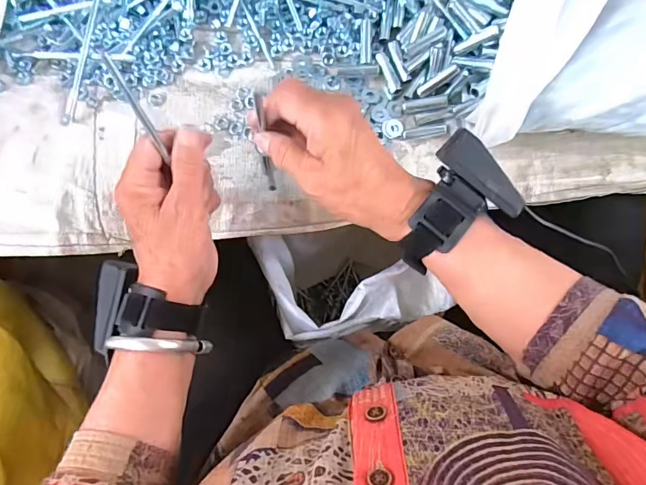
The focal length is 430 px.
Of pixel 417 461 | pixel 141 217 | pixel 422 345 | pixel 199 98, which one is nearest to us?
pixel 417 461

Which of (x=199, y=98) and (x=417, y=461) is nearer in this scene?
(x=417, y=461)

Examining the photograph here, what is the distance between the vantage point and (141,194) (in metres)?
0.31

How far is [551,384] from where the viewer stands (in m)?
0.28

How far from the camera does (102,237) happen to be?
16.17 inches

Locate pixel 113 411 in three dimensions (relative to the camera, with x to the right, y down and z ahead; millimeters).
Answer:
(-140, 113, 287)

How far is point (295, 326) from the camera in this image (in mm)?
478

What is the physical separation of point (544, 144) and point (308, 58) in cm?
25.2

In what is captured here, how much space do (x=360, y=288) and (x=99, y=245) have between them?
27.6 centimetres

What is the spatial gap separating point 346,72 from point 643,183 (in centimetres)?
30.7

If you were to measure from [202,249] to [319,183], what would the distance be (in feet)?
0.33

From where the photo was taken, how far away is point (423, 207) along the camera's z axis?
0.29 metres

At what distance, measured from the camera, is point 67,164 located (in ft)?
1.37

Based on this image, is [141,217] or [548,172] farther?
[548,172]

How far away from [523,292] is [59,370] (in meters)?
0.53

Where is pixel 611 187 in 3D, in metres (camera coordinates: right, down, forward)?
(0.276, -0.053, 0.404)

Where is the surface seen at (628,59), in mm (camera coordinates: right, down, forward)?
(240, -144, 334)

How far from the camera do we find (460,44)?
1.356 ft

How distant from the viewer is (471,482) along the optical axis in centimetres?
21.2

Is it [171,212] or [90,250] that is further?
[90,250]

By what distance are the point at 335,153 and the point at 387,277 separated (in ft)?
0.85

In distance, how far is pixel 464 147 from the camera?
30.4 cm

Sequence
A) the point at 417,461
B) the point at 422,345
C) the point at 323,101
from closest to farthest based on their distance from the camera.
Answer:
the point at 417,461 < the point at 323,101 < the point at 422,345
